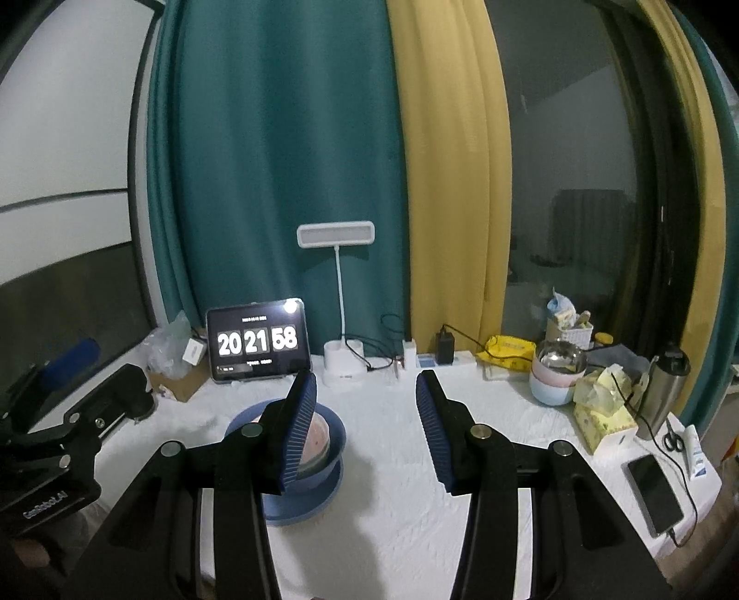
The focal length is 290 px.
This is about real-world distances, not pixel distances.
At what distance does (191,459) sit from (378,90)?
688 millimetres

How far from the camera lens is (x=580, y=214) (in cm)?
85.7

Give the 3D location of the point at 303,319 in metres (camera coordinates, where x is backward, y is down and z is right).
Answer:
(-0.671, 0.043, -0.149)

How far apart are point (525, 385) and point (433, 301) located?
0.292m

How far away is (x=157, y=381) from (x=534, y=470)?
713mm

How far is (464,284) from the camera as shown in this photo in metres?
0.601

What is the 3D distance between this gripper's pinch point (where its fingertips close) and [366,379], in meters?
0.532

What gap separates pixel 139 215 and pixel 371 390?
2.326ft

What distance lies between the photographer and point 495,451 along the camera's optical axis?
6.7 centimetres

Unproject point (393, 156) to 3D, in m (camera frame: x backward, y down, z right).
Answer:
(-0.574, -0.322, 0.061)

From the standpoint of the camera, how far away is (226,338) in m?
0.619

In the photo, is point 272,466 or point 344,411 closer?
point 272,466

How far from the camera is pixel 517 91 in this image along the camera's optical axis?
2.209 ft

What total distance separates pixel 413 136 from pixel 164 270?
67.1 cm

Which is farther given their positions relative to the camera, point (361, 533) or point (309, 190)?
point (309, 190)

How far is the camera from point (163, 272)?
1.959ft

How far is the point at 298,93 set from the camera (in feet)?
1.642

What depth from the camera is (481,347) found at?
2.194ft

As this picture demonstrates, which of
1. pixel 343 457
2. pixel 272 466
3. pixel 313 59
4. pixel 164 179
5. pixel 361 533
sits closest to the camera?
pixel 272 466

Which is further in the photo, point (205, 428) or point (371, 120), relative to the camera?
point (371, 120)

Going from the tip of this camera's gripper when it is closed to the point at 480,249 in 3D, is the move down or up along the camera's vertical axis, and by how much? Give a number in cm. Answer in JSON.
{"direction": "up", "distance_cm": 14.7}

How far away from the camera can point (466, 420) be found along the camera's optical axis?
0.276 ft

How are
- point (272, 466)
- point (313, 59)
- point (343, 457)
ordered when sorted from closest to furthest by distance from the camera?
point (272, 466) → point (343, 457) → point (313, 59)

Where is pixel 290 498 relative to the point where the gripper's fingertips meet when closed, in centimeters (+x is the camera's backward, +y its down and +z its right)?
(-18.1, 23.2, -10.4)

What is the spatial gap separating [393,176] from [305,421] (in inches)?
23.40

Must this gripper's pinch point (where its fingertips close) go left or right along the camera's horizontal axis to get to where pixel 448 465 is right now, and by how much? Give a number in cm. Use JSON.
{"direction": "right", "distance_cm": 2.3}

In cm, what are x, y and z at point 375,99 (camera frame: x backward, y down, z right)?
(-51.8, -44.8, 2.2)
